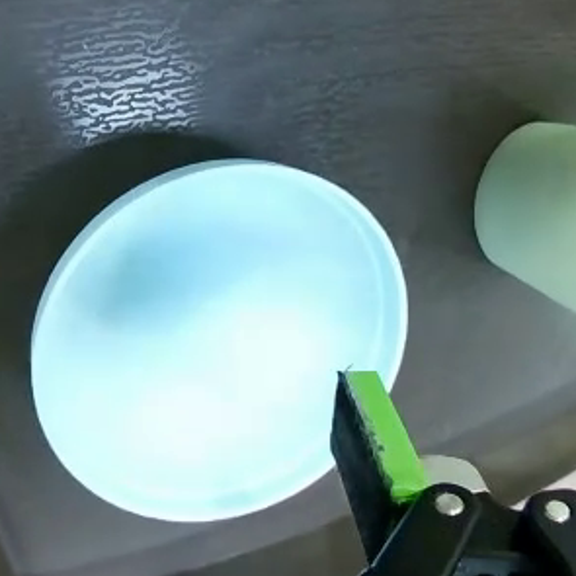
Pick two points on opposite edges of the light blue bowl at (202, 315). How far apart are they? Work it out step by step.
Physical span ≈ 11.2 cm
Edge pixels: (96, 494), (329, 184)
Span in the image = √((329 − 96)² + (494 − 184)²) = 388 px
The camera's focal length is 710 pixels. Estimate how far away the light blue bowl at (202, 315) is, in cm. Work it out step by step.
Depth = focal length × physical span ÷ span in the image = 710 × 11.2 ÷ 388 = 20.5 cm
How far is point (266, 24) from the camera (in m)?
0.236
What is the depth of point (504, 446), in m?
0.322
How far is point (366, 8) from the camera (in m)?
0.246
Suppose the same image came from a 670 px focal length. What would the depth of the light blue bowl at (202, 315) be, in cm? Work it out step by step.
Depth = focal length × physical span ÷ span in the image = 670 × 11.2 ÷ 388 = 19.3 cm
